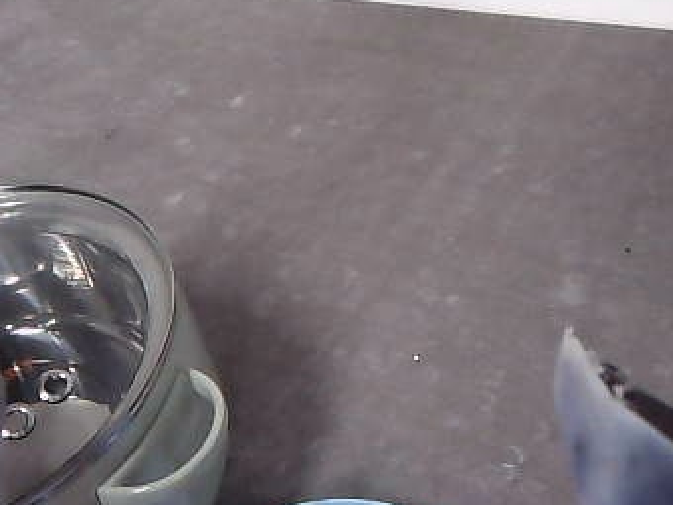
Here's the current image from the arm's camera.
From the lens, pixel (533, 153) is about 689mm away.
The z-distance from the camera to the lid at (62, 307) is 533mm.
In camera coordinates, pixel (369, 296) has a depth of 604mm.
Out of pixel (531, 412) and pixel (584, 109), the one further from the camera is pixel (584, 109).
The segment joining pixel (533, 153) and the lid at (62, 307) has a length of 369mm.
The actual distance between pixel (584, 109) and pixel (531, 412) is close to 297mm.
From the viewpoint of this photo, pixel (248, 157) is 733mm away.
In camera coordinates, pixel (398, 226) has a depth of 649mm.
